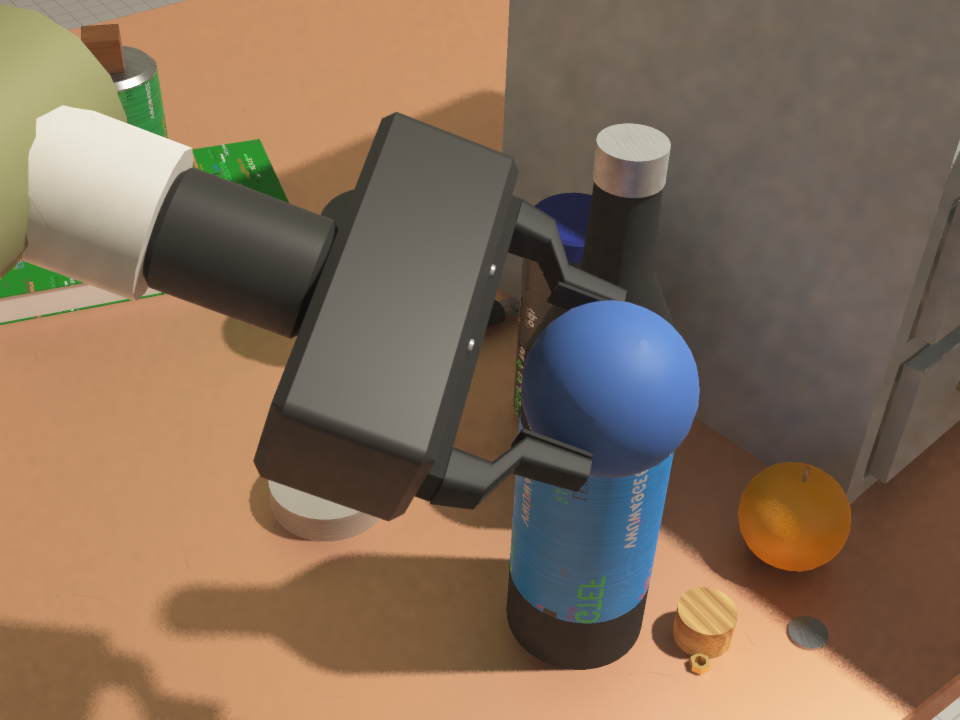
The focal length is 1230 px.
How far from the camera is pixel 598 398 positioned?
426 millimetres

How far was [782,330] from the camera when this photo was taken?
728 mm

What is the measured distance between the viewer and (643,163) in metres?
0.488

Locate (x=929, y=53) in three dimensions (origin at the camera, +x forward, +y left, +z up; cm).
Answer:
(58.2, -21.2, 14.5)

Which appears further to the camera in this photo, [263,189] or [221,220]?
[263,189]

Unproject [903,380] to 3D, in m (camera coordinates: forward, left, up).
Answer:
(0.708, -0.243, -0.012)

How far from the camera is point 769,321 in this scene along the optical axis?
2.405 feet

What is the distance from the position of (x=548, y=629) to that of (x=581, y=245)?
0.214 m

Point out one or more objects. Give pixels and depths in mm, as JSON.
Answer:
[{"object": "coin", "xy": [808, 632], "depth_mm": 685}, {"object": "ball", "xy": [612, 386], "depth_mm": 425}]

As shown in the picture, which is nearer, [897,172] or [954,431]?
[897,172]

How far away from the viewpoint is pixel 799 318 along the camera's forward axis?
0.714 metres

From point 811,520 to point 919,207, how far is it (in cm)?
18.1

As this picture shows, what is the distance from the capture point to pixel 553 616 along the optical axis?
639 mm

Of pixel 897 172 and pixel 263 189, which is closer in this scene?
pixel 897 172

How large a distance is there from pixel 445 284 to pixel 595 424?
0.233 ft

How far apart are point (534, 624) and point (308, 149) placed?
55.4 cm

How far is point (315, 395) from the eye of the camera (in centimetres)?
39.1

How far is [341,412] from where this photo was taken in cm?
39.1
